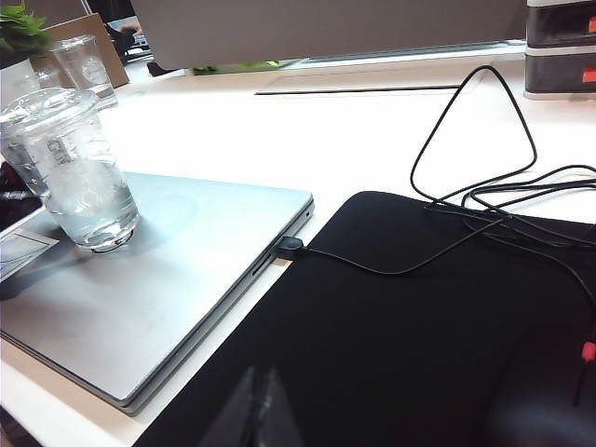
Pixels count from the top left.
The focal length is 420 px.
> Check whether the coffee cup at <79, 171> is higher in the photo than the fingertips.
Yes
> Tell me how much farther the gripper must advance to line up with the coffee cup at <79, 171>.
Approx. 261 millimeters
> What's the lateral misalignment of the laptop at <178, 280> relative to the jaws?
Left by 91 millimeters
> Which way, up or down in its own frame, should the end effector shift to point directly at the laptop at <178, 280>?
Down
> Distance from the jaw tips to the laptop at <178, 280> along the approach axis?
Approx. 190 millimeters
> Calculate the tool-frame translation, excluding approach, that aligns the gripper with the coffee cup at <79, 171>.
Left by 185 millimeters / down by 69 millimeters
